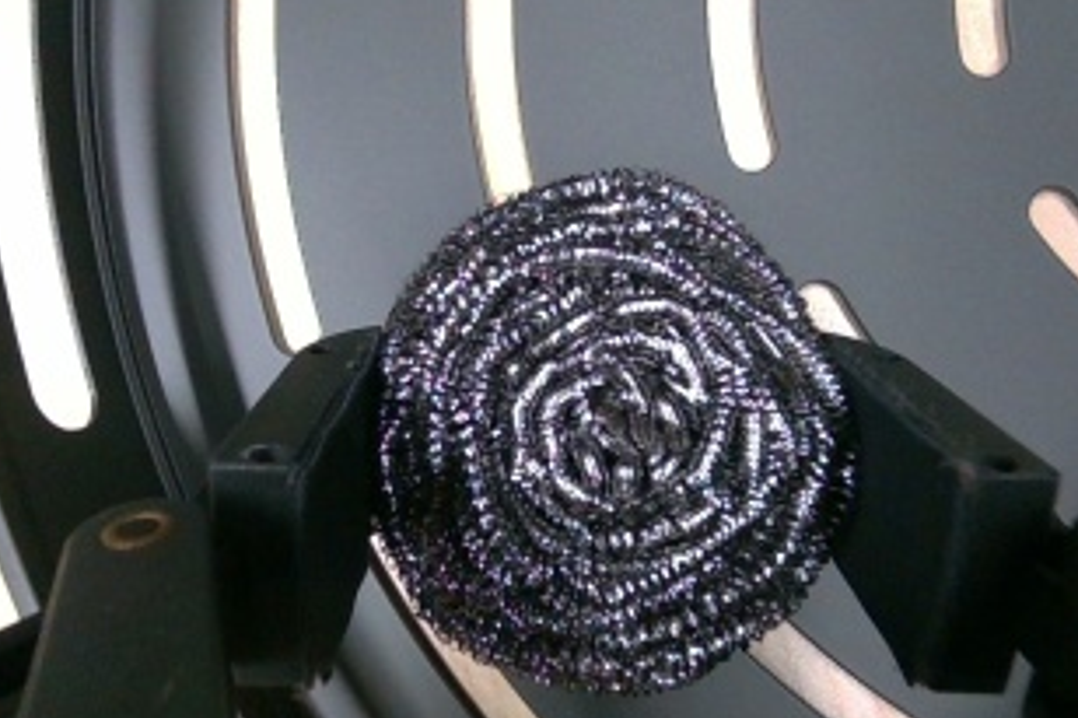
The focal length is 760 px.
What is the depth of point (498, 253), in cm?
7.7
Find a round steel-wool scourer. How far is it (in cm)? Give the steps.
Pixel: (617, 453)
Endpoints: (616, 173), (616, 691)
Apparent size = 691 − 173 = 518 px
Actual size ≈ 5.2 cm
Distance from the camera = focal length × actual size / apparent size = 760 × 5.2 / 518 = 7.6 cm
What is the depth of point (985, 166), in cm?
12.5
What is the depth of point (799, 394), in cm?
7.3
